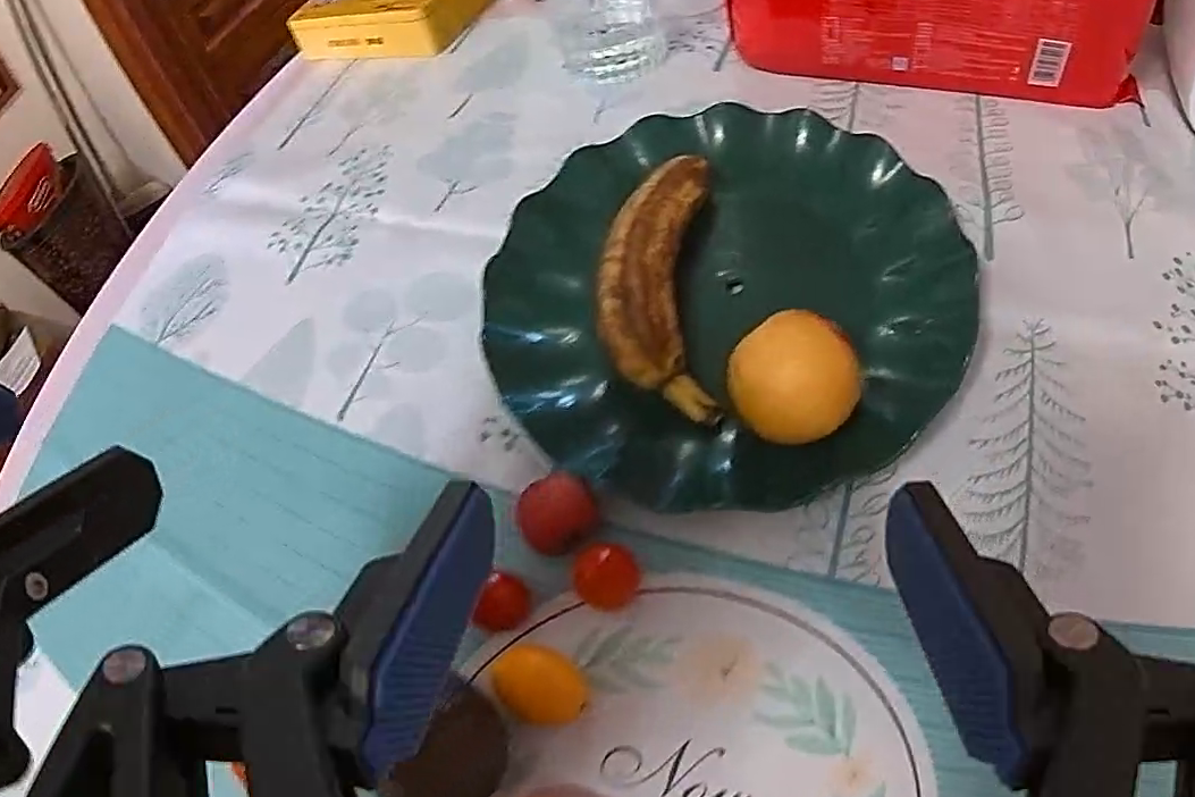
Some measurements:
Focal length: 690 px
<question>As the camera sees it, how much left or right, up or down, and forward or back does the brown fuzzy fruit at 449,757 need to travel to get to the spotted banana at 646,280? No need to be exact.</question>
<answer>6cm to the right; 16cm up; 12cm forward</answer>
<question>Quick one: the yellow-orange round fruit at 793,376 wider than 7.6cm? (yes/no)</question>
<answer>no</answer>
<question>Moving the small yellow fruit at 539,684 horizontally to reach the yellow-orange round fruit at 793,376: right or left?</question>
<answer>right</answer>
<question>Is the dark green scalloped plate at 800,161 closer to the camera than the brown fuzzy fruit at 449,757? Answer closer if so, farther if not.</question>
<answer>farther</answer>
